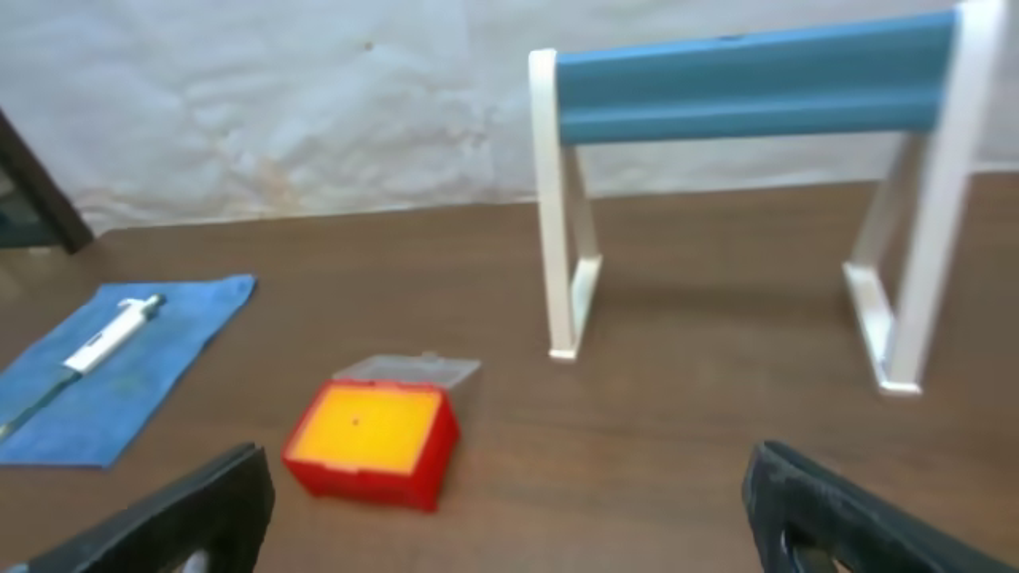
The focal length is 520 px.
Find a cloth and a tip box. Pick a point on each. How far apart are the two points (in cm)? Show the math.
Cloth: at (145, 382), depth ≈ 61.9 cm
Tip box: at (370, 438), depth ≈ 42.4 cm
Difference in the image plane ≈ 32.1 cm
Depth difference = 61.9 − 42.4 = 19.5 cm
Distance = √(difference in the image plane² + depth difference²) = √(32.1² + 19.5²) = 37.6 cm
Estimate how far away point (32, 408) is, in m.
0.62
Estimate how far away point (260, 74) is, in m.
0.76
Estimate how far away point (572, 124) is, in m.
0.42
